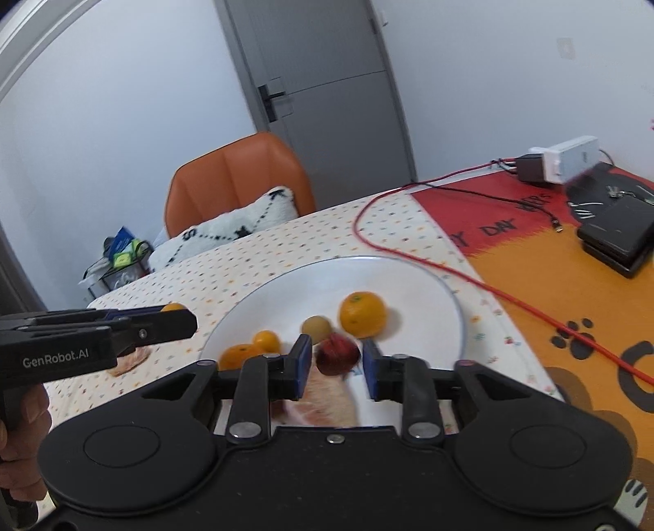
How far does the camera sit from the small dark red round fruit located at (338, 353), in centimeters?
12.8 centimeters.
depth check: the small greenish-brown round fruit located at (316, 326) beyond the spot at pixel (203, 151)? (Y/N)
N.
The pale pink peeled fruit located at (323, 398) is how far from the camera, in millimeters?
186 millimeters from the camera.
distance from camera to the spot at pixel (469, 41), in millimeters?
Approximately 742 millimeters.
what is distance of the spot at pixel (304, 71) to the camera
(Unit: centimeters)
Roughly 150.5 centimeters from the viewpoint.
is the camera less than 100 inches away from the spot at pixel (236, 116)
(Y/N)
Y.
